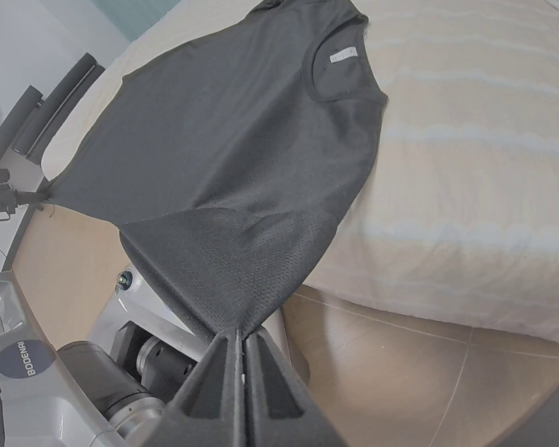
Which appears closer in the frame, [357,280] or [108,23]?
[357,280]

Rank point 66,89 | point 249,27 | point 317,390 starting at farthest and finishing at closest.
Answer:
point 66,89 → point 317,390 → point 249,27

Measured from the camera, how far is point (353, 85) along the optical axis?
199 mm

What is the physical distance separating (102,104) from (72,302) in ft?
3.244

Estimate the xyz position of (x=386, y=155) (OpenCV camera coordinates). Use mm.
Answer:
(83, -51, 169)

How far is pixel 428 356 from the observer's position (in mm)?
418

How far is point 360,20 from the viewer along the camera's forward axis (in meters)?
0.238

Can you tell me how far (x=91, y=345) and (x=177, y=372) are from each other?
16.5cm

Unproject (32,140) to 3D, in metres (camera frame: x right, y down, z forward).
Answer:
(-2.138, -0.724, 1.215)

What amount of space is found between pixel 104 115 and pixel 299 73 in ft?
1.619

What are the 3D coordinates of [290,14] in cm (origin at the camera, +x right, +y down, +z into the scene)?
(3.4, -35.4, 30.8)

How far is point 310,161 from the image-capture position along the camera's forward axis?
0.178 m

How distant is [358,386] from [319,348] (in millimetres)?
121

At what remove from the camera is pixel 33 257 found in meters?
1.181

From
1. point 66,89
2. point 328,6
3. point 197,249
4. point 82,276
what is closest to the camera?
point 197,249

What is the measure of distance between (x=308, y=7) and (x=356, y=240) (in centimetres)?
39.3

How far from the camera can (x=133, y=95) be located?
0.400 meters

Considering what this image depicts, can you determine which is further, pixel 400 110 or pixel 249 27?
pixel 249 27

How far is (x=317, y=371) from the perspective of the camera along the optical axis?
47.3 cm

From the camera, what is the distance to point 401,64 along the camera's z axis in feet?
0.646

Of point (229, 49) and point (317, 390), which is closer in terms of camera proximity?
point (229, 49)

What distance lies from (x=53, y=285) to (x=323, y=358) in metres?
1.518

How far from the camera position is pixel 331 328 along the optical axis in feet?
1.659
